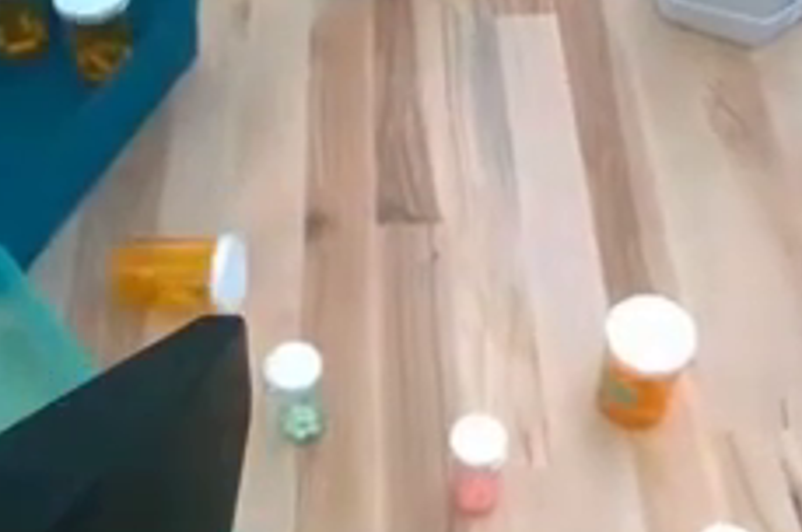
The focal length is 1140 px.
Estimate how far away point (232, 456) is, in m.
0.101
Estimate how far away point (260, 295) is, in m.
0.662
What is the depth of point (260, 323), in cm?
64.9
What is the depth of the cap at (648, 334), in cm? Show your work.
Physical size: about 4.4 cm
Opposite edges: (607, 334), (695, 334)
Apparent size = 695 - 607 = 88 px
Distance from the camera = focal length * physical size / apparent size = 1140 * 4.4 / 88 = 57.0 cm
